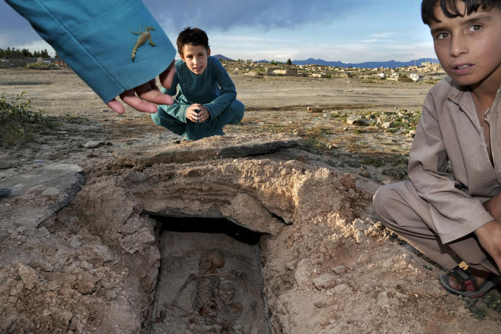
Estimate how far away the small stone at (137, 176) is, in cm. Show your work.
Edge pixels: (125, 174), (146, 179)
Actual size ≈ 19.4 cm
Size in pixels = sqrt((146 - 125)^2 + (179 - 174)^2) = 22 px
Focal length ≈ 340 px
Depth = focal length * actual size / size in pixels = 340 * 19.4 / 22 = 299.8 cm
